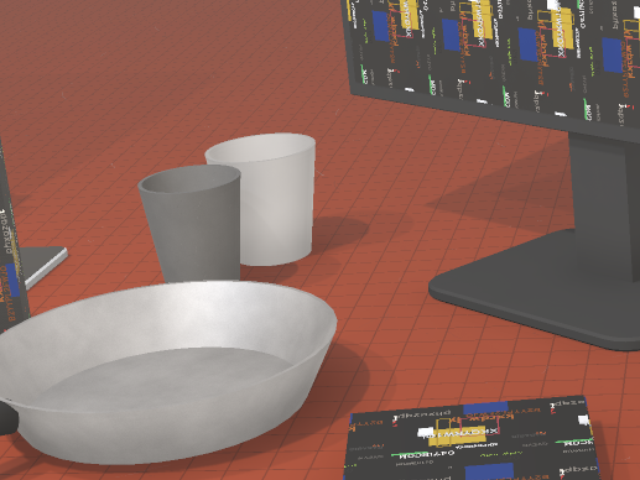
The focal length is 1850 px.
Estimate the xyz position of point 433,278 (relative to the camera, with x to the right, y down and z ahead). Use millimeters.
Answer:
(85, 29, 1388)

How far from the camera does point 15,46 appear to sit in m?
2.564

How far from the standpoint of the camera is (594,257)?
1.355 m

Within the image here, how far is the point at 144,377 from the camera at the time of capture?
127.4cm

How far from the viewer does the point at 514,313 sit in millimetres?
1302

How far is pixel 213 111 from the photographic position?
6.716 feet

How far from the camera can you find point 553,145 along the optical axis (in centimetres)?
175.5

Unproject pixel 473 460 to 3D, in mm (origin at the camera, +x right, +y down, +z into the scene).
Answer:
(87, 125, 1046)

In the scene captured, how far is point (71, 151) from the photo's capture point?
1.943 metres

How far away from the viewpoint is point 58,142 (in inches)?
78.22

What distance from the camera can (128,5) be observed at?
2.788 m

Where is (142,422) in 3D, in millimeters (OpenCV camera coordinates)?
(-106, 110, 1115)
